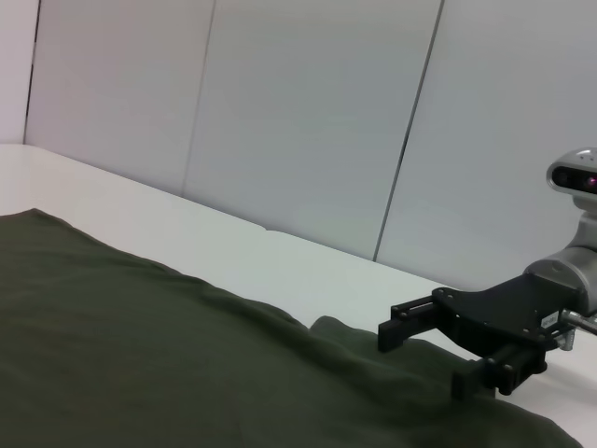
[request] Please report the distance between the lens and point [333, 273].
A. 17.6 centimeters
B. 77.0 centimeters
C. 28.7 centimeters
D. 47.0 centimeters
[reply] B
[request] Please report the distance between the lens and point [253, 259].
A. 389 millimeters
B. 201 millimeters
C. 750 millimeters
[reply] C
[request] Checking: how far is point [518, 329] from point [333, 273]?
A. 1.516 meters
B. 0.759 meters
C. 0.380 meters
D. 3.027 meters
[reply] C
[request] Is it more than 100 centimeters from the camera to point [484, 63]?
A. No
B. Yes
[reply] A
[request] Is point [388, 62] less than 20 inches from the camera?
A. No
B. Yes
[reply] A
